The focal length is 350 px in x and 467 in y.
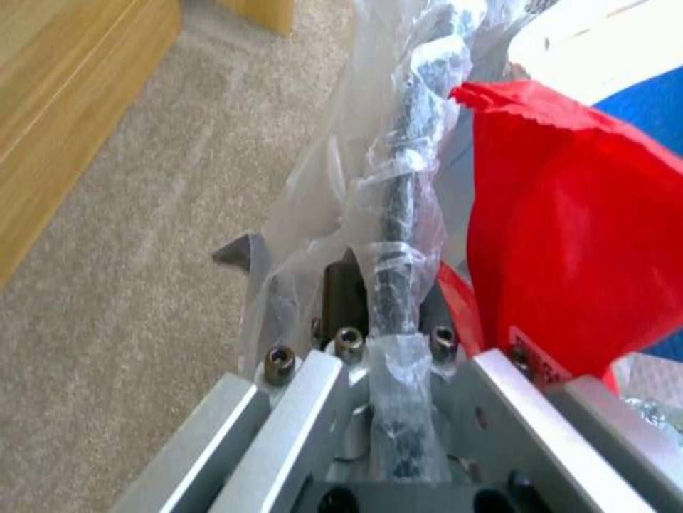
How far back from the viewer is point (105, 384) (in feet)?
1.211

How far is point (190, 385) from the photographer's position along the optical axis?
38.6 centimetres

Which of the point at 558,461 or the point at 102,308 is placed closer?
the point at 558,461

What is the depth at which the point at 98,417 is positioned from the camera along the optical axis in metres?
0.357

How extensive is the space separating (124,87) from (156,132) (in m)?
0.059

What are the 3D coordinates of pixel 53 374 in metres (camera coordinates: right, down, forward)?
(-0.303, 0.091, 0.362)

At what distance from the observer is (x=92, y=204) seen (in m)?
0.437

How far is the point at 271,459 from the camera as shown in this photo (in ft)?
0.215

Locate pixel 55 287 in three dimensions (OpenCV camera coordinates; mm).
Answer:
(-325, 24, 393)

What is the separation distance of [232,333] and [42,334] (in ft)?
0.653

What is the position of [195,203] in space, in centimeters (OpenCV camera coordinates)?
(-19.5, -5.6, 46.7)

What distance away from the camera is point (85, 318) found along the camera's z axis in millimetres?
389

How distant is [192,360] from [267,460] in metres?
0.369

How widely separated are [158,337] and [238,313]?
91 millimetres

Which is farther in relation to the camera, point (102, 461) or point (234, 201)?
point (234, 201)

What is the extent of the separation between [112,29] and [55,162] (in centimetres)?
14.6

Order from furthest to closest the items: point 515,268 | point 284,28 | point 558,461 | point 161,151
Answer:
1. point 284,28
2. point 161,151
3. point 515,268
4. point 558,461

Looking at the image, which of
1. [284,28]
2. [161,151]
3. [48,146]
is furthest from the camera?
[284,28]

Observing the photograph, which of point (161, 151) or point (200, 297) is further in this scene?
point (161, 151)

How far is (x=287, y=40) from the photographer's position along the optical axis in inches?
24.28

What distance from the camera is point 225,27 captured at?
0.598 metres

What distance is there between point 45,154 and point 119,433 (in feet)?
0.817

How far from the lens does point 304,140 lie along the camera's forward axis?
1.783 ft
